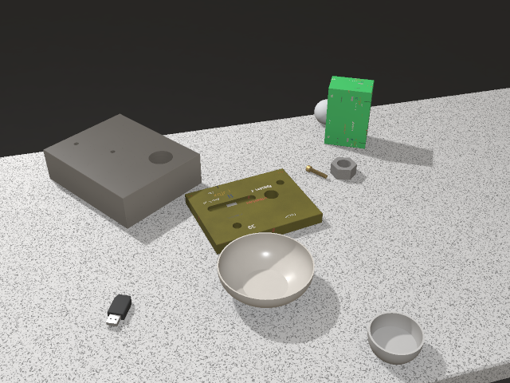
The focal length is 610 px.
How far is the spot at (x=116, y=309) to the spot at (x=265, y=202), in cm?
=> 24 centimetres.
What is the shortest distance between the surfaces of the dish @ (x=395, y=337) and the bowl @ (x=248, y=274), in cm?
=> 7 centimetres.
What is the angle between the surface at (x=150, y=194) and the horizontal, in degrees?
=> 90 deg.
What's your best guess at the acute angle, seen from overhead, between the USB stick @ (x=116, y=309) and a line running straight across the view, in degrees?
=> 79 deg.
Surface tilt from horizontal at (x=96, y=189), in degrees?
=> 90 deg.
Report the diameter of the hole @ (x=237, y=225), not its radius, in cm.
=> 1 centimetre.
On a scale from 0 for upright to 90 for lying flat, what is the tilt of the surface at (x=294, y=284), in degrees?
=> 61 deg.
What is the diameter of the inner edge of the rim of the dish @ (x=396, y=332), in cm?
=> 5 centimetres.
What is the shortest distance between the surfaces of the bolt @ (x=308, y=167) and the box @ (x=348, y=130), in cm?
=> 7 centimetres.
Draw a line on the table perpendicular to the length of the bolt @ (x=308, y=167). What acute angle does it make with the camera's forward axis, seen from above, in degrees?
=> 41 deg.
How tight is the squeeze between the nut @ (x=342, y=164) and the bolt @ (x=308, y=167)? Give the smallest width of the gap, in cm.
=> 1 centimetre.
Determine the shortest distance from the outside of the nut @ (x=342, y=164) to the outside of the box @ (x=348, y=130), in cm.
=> 6 centimetres.
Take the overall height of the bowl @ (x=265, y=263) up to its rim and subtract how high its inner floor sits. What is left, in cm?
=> 3 centimetres.
